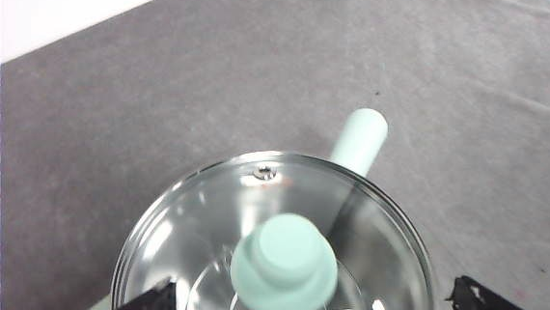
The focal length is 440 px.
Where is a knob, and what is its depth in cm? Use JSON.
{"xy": [284, 262], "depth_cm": 18.5}
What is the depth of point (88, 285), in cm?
34.9
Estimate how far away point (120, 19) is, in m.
0.523
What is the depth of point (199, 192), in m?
0.244
